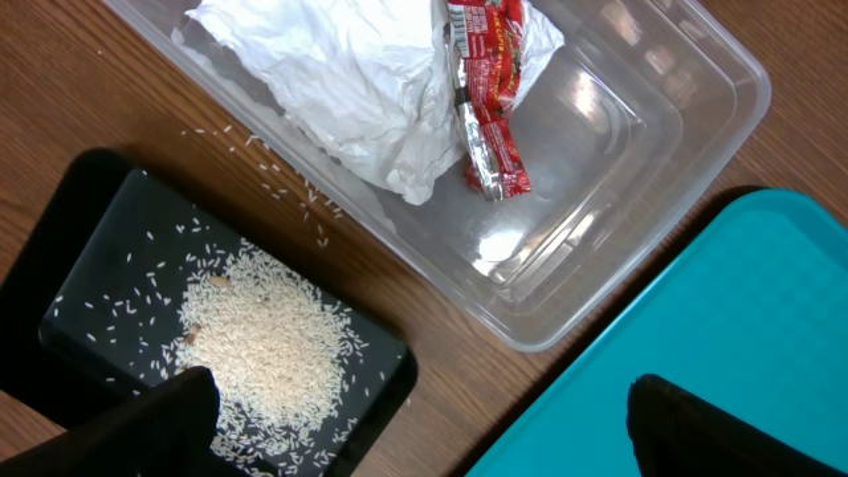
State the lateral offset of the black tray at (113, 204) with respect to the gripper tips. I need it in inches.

9.2 in left.

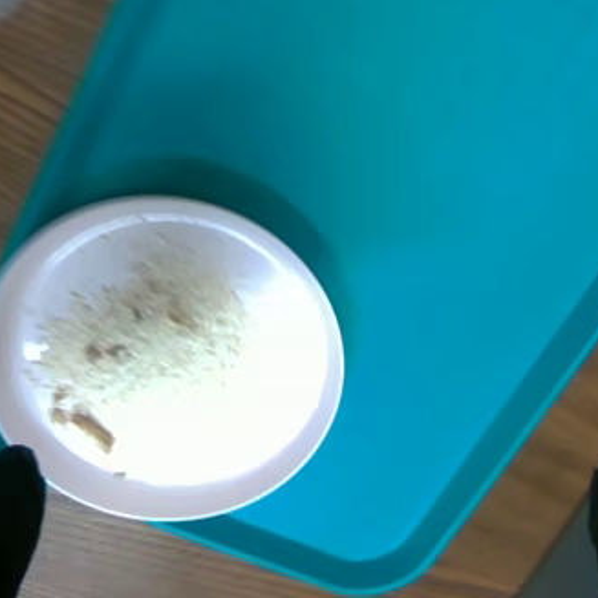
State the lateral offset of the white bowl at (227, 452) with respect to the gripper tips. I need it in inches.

2.1 in left.

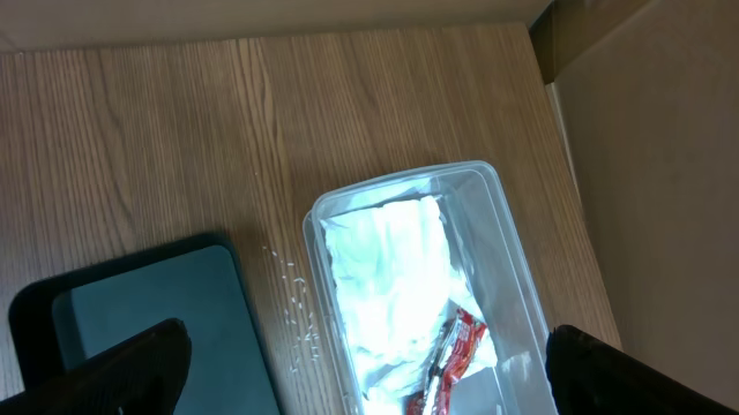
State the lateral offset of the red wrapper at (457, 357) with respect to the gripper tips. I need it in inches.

3.5 in right.

